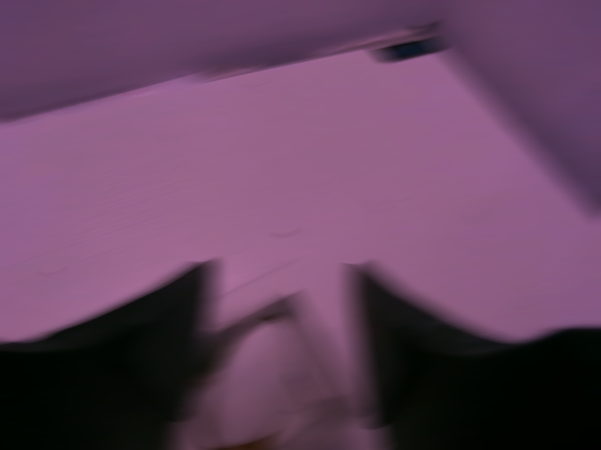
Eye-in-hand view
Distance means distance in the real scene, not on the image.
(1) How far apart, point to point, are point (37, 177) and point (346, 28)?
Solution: 44.0 cm
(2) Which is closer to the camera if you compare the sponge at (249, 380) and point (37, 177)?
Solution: the sponge at (249, 380)
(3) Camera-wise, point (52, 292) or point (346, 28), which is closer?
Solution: point (52, 292)
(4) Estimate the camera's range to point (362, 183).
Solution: 41.8 cm
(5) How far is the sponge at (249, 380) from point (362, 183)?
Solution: 26.6 cm
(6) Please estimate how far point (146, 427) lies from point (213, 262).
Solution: 26.0 cm
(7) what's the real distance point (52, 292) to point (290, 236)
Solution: 21.2 cm
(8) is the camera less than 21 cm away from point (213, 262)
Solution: no
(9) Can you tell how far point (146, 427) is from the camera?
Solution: 8.3 cm
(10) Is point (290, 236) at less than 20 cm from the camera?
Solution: no
